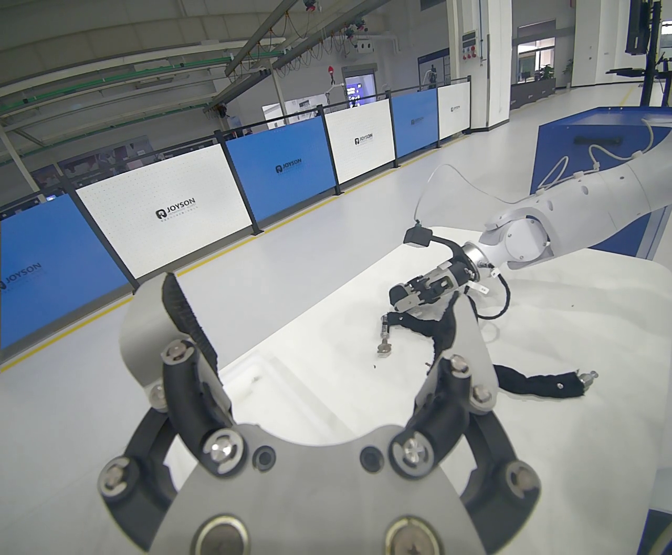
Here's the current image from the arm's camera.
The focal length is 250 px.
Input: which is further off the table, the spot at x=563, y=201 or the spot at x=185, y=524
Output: the spot at x=185, y=524
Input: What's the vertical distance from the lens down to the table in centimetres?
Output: 37.4 cm
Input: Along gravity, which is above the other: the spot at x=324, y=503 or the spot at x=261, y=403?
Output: the spot at x=324, y=503
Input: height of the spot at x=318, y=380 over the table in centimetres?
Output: 0.0 cm
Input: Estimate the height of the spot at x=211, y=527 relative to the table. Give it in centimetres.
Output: 31.5 cm
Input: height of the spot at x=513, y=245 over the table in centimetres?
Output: 14.1 cm
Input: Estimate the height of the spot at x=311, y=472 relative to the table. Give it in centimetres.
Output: 31.1 cm
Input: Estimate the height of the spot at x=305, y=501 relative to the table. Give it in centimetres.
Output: 31.1 cm
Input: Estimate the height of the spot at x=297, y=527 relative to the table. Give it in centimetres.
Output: 31.1 cm
